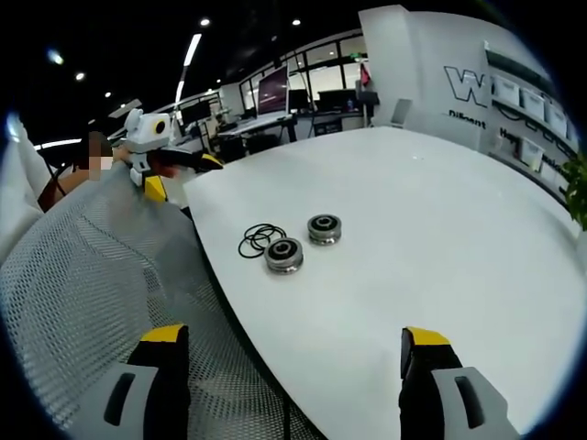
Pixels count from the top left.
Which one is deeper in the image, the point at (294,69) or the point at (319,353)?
point at (294,69)
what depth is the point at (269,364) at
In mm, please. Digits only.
129
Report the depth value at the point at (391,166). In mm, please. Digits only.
384
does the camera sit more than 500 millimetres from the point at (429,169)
No.
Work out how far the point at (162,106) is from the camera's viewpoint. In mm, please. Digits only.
3026
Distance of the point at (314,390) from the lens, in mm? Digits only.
109
